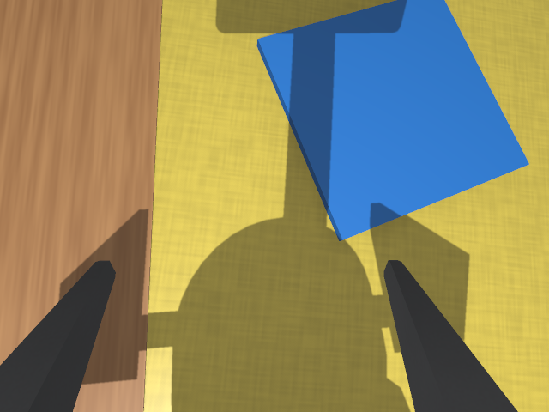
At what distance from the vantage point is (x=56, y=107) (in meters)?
0.149

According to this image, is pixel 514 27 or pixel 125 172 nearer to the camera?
pixel 125 172

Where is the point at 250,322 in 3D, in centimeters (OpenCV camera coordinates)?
(-1.0, 4.8, 14.2)

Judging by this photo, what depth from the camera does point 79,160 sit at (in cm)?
14.6

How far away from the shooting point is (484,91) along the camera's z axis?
0.559ft

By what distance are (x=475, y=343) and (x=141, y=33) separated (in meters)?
0.206

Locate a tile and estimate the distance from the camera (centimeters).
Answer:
(389, 111), 16.2 centimeters

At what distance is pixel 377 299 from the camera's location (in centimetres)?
15.0

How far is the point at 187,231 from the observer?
0.146 m

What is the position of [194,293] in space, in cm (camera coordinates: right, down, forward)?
(-3.3, 3.6, 14.2)

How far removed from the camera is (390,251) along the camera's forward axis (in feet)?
0.508

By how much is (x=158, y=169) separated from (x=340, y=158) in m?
0.080

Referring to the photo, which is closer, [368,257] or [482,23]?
[368,257]

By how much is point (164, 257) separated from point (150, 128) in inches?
2.25

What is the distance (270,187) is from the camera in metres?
0.154

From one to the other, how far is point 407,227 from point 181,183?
0.104m

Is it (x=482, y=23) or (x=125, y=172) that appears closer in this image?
(x=125, y=172)

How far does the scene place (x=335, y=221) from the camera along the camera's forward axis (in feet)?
0.489
